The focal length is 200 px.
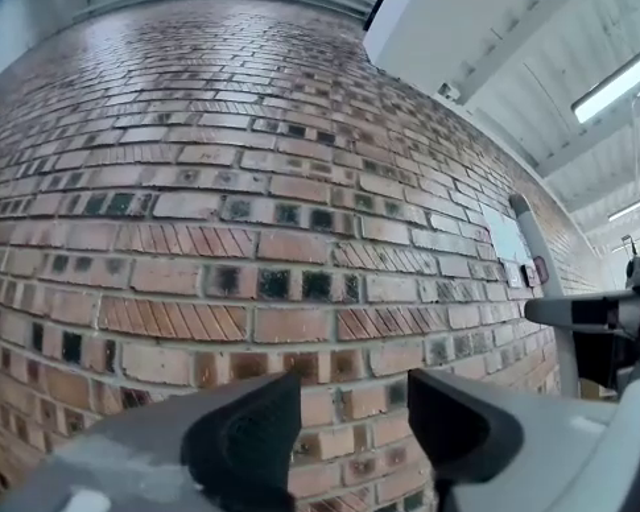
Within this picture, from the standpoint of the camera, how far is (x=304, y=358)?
26.4 cm

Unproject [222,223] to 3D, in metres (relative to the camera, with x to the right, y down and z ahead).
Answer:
(-0.157, -0.053, 0.312)

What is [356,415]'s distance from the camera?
0.243 m

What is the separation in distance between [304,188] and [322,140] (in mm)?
163

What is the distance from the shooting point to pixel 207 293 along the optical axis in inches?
10.58

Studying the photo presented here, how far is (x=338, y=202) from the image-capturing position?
1.257 ft

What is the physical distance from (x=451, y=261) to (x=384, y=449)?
414mm

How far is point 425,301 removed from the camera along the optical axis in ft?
1.141

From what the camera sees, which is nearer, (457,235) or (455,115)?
(457,235)

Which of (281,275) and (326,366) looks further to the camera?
(281,275)

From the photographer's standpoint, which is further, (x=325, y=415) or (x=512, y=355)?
(x=512, y=355)

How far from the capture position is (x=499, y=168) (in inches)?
31.18

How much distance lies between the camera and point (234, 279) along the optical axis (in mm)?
285

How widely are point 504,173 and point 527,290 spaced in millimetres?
743

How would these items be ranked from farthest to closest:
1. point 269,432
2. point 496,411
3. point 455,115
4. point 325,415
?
point 455,115 → point 325,415 → point 269,432 → point 496,411

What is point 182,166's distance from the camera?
1.092 ft

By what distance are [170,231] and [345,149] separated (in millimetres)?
397

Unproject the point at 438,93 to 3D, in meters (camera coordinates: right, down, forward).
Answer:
(0.724, -1.096, 0.967)

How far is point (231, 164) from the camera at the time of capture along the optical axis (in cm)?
35.9

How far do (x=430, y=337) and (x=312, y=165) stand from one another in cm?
42.0

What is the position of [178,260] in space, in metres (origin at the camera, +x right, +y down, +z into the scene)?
(-0.211, 0.004, 0.275)

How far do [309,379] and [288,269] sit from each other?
16.5 cm

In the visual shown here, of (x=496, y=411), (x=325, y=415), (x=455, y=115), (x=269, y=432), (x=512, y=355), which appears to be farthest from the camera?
(x=455, y=115)
